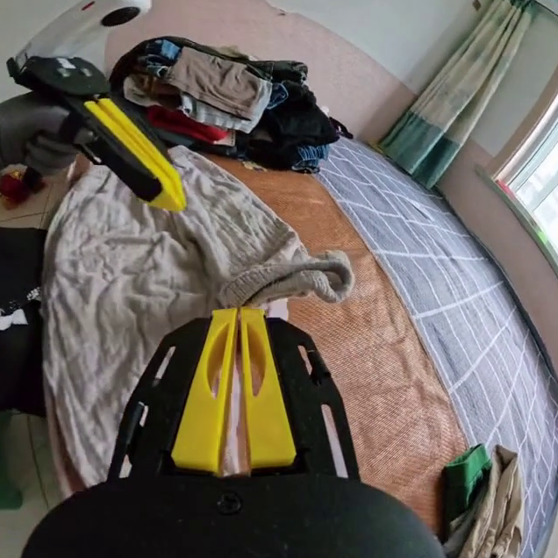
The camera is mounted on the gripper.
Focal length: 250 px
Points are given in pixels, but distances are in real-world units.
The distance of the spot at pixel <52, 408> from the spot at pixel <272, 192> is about 58.1 centimetres.
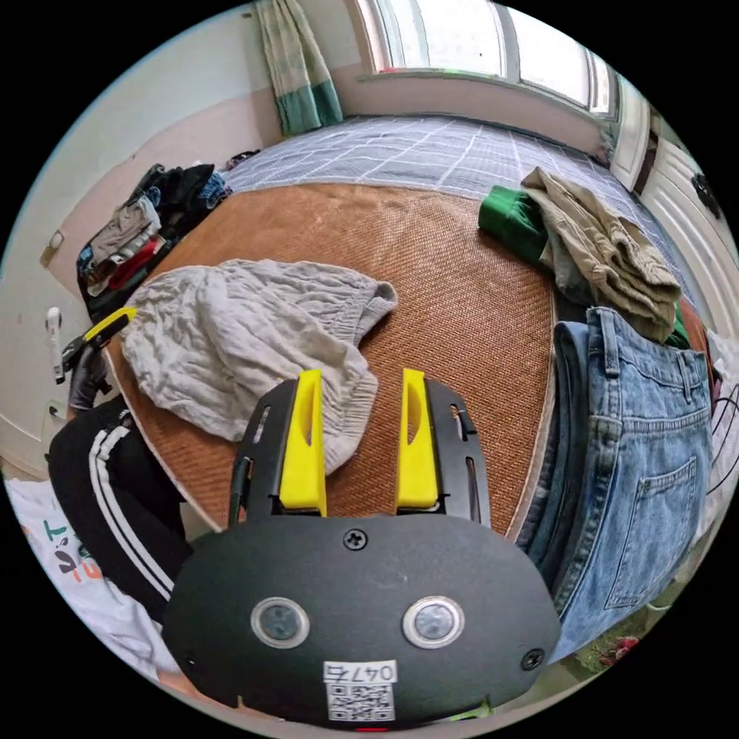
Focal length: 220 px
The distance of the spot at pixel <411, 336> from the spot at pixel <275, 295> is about 18.3 centimetres.
